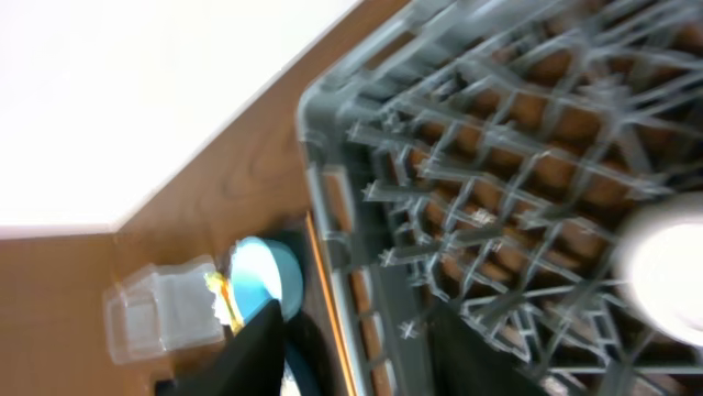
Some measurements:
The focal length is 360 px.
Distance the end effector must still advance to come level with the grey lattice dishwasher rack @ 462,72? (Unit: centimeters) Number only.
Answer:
25.7
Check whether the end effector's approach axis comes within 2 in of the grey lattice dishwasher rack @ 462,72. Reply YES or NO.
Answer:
NO.
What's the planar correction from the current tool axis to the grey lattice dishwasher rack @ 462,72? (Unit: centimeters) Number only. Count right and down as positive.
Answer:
(9.9, -4.1)
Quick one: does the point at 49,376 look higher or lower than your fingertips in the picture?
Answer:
Lower.
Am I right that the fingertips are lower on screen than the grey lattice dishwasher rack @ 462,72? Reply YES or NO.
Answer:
YES.
